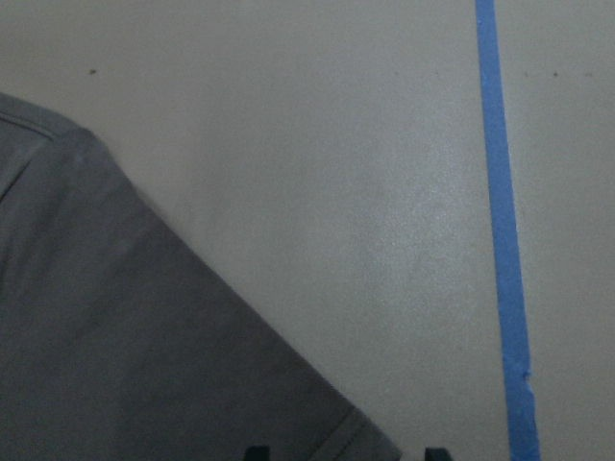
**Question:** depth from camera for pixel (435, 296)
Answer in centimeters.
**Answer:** I'd say 17.9 cm.

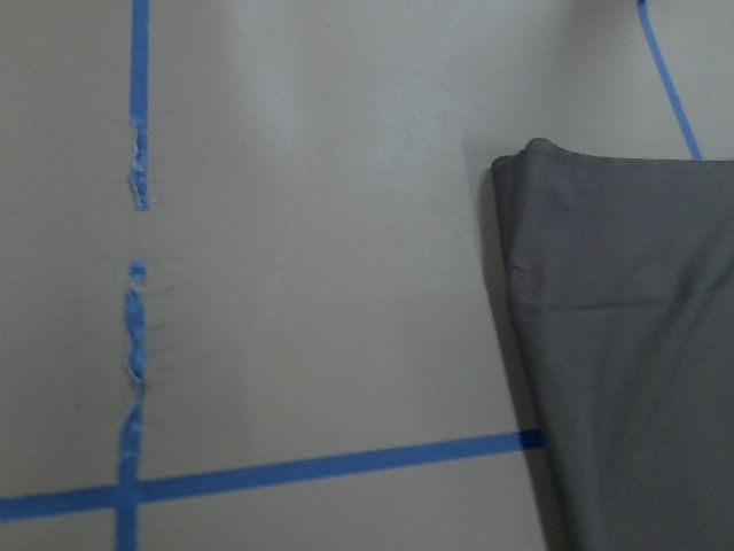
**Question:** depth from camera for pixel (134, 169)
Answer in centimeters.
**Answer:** I'd say 29.7 cm.

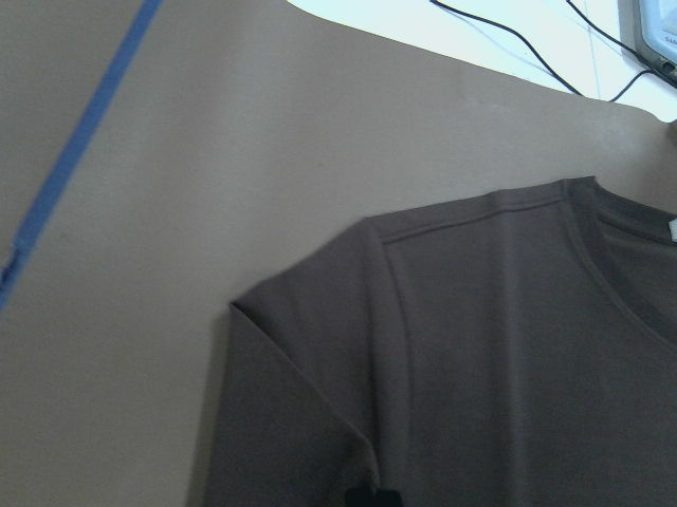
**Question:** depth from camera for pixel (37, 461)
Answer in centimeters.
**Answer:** I'd say 18.9 cm.

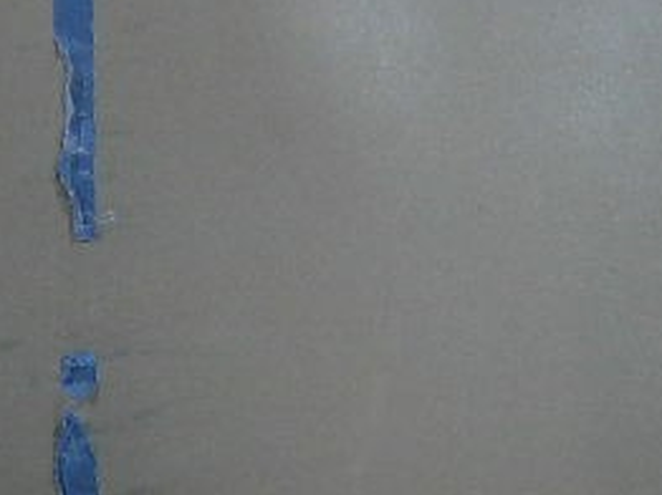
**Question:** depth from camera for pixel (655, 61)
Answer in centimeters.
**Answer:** I'd say 35.1 cm.

